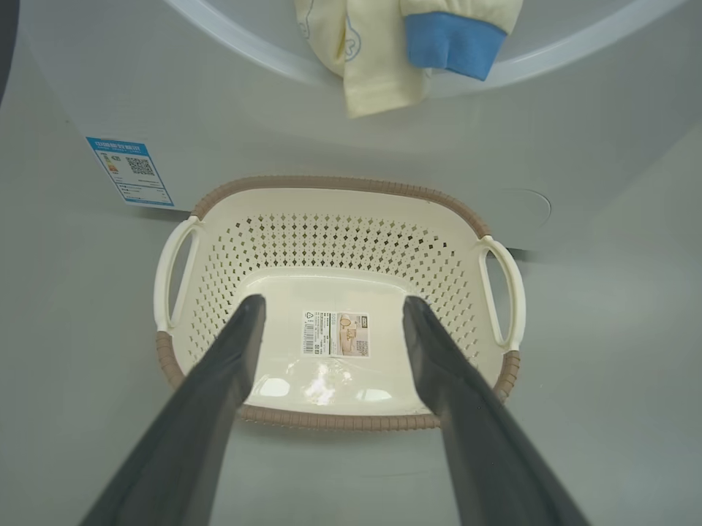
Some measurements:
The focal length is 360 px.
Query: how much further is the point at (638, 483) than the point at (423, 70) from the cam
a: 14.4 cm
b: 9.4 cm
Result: a: 14.4 cm
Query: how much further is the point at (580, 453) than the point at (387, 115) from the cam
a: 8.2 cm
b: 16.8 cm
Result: a: 8.2 cm
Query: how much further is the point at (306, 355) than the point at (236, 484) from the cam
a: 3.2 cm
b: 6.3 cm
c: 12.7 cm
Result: b: 6.3 cm
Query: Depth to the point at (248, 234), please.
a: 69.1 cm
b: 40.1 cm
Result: b: 40.1 cm
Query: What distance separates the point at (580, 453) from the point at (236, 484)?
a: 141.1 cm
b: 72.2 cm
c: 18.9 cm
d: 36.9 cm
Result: d: 36.9 cm
